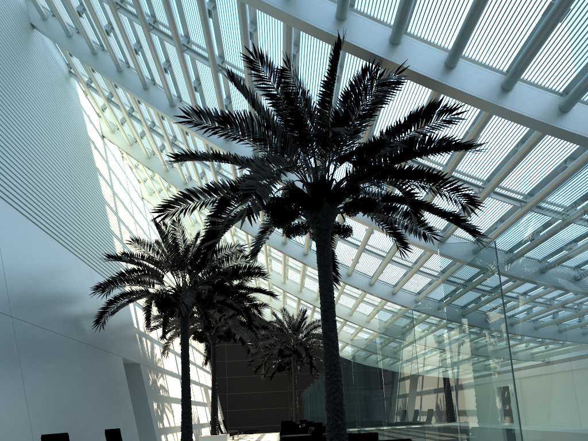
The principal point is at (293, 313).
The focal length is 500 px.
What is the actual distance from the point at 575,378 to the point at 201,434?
77.7 ft

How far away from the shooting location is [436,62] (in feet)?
26.2

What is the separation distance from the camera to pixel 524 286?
3.91m

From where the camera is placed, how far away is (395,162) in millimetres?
7488

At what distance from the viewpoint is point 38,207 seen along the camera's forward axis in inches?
456

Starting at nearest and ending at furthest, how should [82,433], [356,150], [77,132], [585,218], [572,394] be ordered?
1. [585,218]
2. [572,394]
3. [356,150]
4. [82,433]
5. [77,132]

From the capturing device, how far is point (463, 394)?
162 inches

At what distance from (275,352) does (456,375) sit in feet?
67.6

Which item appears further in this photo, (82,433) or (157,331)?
(157,331)

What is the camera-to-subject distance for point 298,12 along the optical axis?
810cm

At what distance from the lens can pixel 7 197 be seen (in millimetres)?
10060

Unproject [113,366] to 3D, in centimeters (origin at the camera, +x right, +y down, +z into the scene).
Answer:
(-504, 148, 1398)

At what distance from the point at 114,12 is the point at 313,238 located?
26.1 ft

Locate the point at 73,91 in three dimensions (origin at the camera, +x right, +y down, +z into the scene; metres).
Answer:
(-7.87, -7.92, 17.84)

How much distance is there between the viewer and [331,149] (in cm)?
750

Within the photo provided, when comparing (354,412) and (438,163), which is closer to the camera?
(438,163)

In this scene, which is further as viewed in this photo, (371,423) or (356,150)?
(371,423)

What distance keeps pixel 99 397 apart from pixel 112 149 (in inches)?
557

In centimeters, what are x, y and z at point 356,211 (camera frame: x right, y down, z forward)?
(95, -155, 762)

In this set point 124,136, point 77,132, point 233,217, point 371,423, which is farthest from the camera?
point 124,136

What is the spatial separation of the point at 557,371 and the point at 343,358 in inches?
365

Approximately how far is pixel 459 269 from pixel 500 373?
37.2 inches

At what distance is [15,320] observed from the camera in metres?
9.00
